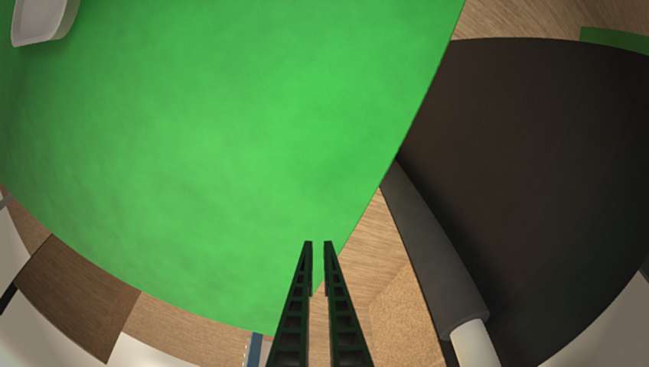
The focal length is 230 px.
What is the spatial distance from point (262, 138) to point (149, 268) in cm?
22.8

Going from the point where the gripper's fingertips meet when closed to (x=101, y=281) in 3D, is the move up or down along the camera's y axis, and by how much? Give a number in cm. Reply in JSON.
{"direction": "down", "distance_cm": 46.3}

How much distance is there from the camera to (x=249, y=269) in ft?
0.680

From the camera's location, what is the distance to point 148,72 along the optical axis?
118 mm

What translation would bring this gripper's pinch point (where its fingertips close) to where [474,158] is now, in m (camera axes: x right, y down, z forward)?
(0.349, -0.095, 0.326)

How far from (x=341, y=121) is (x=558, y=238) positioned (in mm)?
366

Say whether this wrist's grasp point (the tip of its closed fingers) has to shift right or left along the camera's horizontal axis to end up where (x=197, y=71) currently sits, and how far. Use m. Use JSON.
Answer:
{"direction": "left", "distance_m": 0.077}

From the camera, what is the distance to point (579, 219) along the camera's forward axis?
0.611 ft

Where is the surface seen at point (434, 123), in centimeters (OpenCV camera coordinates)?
(34.6, -18.9, 66.4)

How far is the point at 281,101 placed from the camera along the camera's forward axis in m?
0.135

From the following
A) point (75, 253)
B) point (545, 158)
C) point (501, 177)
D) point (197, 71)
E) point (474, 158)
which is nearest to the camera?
point (197, 71)

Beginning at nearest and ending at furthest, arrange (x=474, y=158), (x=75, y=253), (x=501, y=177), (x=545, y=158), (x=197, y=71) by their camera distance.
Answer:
(x=197, y=71) < (x=545, y=158) < (x=501, y=177) < (x=474, y=158) < (x=75, y=253)

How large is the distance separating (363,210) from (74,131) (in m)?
0.287

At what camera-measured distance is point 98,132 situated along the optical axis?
0.134 meters

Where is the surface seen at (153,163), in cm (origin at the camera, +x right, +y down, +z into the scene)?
(-13.6, -1.6, 15.1)

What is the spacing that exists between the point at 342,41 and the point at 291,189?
104 mm

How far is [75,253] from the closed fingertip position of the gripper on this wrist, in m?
1.547

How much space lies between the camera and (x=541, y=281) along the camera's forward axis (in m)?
0.220

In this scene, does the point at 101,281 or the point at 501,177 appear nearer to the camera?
the point at 501,177

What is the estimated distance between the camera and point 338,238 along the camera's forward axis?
18.9cm

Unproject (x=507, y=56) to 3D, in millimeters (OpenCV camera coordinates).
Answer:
(443, -308, 382)

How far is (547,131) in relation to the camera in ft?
0.891

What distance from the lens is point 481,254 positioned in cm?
36.2

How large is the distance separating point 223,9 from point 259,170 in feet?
0.365

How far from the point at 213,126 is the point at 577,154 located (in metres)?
0.471

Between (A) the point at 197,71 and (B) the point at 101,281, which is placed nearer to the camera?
(A) the point at 197,71

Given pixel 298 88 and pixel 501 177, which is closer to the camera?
pixel 298 88
